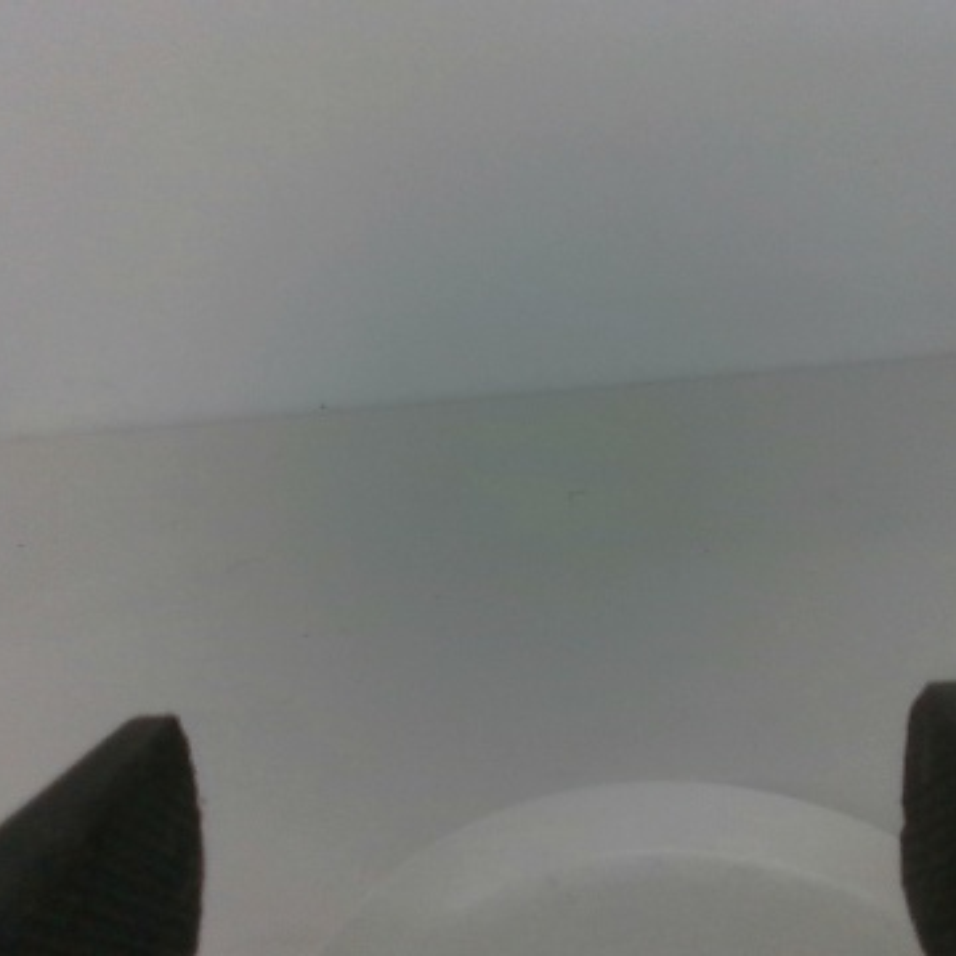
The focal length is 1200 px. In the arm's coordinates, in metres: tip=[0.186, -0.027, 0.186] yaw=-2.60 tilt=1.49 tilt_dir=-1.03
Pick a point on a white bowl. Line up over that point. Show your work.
White bowl: at (628, 877)
Going straight down, the gripper lands: below the picture
Error right in the picture ≈ 0.027 m
Error up in the picture ≈ 0.167 m
Picture right, in the arm's axes = (cos(yaw), sin(yaw)) = (cos(-2.60), sin(-2.60)) = (-0.857, -0.516)
Picture up, in the arm's axes = (-sin(yaw), cos(yaw)) = (0.516, -0.857)
Move = error right × picture right + error up × picture up = 0.027 × (-0.857, -0.516) + 0.167 × (0.516, -0.857) = (0.063, -0.157) m
New position = tip + move = (0.186, -0.027) + (0.063, -0.157) = (0.249, -0.184) m
Length of the move = √(0.063² + (-0.157)²) = 0.169 m
Lined up already (within 0.02 m)? 0.169 ≥ 0.02, so no
